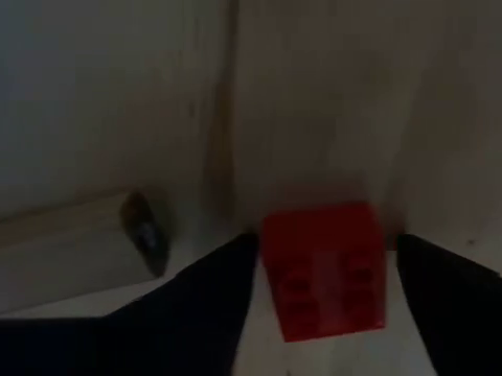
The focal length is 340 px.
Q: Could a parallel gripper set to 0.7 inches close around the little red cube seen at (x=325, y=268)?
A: No.
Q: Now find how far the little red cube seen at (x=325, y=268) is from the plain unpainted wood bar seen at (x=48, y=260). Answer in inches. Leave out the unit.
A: 3.0
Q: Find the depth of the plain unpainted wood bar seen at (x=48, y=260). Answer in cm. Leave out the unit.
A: 9.3
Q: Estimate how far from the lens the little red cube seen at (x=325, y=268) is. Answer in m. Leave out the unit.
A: 0.087
